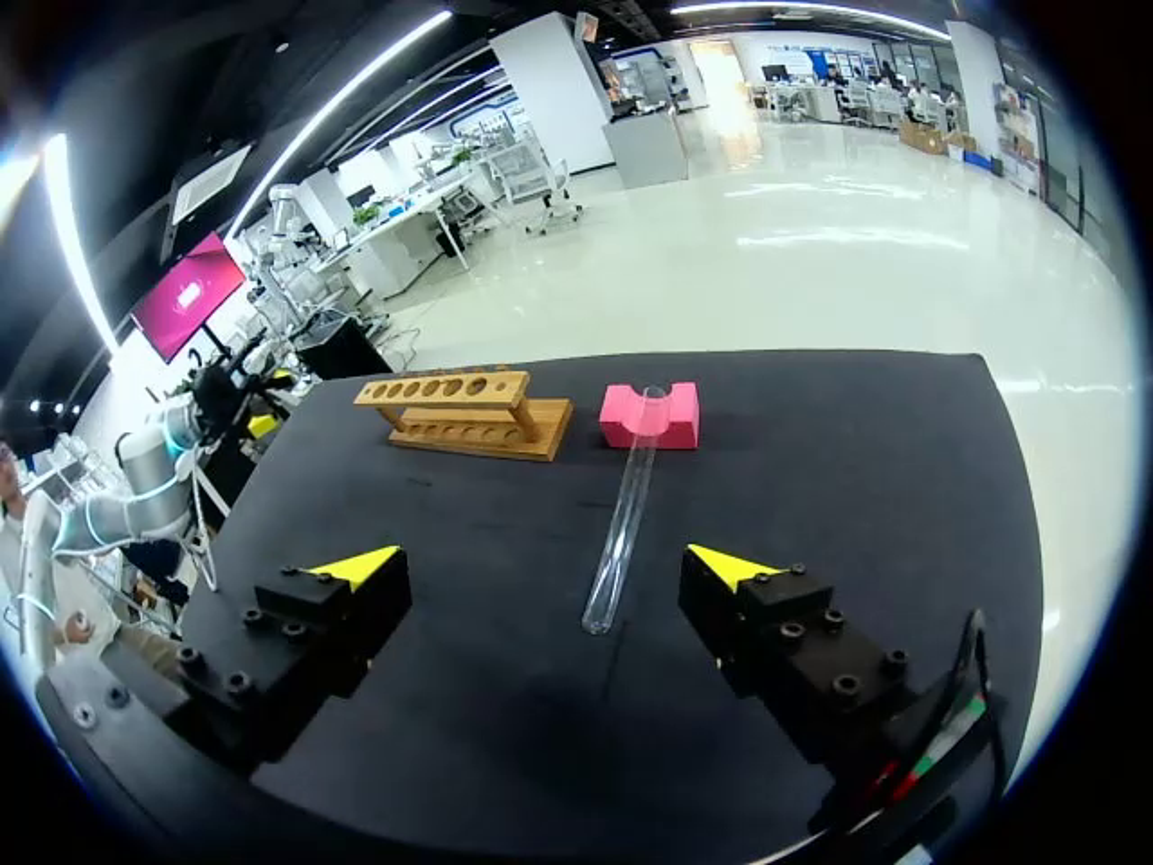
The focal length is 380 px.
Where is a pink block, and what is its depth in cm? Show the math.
Location: (674, 424)
Endpoints: (600, 415), (698, 415)
Apparent span = 698 - 600 = 98 px
Real span ≈ 8.1 cm
Depth = focal length * real span / apparent span = 380 * 8.1 / 98 = 31.4 cm
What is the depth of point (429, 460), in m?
0.424
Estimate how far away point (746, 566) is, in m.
0.084
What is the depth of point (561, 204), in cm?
320.9
